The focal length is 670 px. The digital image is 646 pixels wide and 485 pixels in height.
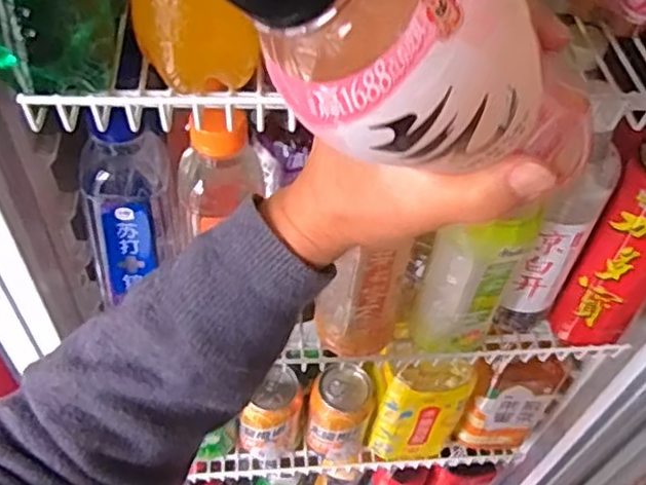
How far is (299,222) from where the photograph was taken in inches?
11.22

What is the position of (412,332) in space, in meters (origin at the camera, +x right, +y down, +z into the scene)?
(0.071, 0.072, 0.539)

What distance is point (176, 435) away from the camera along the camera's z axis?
31.3 cm

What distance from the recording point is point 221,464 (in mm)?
729

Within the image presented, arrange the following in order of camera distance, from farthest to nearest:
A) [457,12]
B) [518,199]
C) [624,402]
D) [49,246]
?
1. [624,402]
2. [49,246]
3. [518,199]
4. [457,12]

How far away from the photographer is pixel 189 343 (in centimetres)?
29.0

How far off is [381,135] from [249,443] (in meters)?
0.596

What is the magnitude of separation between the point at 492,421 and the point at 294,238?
498 millimetres

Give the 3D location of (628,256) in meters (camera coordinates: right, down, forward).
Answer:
(0.211, 0.010, 0.465)

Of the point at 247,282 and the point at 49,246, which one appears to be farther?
the point at 49,246

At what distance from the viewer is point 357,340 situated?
514 mm

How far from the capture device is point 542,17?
0.761ft

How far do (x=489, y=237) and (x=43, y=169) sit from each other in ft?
0.883

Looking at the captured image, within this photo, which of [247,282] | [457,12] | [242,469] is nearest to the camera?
[457,12]

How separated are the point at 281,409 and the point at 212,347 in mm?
385

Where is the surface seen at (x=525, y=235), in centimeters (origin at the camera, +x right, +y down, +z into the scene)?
(12.4, -0.4, 41.2)

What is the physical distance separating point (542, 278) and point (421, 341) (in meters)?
0.106

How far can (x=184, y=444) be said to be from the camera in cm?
32.0

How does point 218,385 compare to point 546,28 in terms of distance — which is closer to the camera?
point 546,28

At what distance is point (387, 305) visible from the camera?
0.483 metres

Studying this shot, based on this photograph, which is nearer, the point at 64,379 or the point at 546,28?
the point at 546,28

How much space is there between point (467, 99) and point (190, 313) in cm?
17.0

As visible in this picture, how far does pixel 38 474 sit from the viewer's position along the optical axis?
0.293 meters
